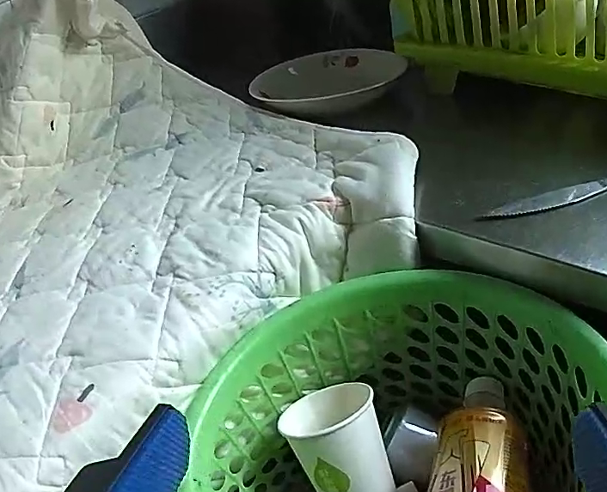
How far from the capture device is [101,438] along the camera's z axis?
0.923 feet

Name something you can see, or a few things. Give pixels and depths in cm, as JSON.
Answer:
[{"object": "yellow-red drink bottle", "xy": [470, 479], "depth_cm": 28.5}, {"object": "white bowl", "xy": [327, 79], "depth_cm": 64.1}, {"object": "white paper cup", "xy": [338, 449], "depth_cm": 31.6}, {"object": "lime dish rack", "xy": [576, 27], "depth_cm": 40.9}, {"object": "round green basket", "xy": [421, 287], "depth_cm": 36.9}, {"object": "knife", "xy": [584, 189], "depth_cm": 36.4}]

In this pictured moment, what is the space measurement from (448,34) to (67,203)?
1.397 ft

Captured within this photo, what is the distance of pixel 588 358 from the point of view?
0.287 meters

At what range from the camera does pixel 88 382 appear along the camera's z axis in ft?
0.978

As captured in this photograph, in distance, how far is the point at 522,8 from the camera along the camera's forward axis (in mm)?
432

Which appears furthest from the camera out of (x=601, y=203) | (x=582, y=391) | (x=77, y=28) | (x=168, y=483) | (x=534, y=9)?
(x=77, y=28)

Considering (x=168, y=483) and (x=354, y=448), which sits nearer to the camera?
(x=168, y=483)

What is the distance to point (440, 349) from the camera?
39.0 centimetres

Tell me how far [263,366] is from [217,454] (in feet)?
0.231

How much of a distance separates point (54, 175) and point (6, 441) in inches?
15.22

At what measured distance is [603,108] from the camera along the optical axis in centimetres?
47.2

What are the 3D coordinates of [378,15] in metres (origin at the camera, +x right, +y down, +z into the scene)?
(0.106, -0.354, 0.748)

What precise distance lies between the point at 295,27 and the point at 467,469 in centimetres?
68.7

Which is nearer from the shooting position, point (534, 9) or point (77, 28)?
point (534, 9)

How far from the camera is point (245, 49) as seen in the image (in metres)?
0.812

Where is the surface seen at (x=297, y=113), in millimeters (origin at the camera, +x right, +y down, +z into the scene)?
(-9, -139, 546)

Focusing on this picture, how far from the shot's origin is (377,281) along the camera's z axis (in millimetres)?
376
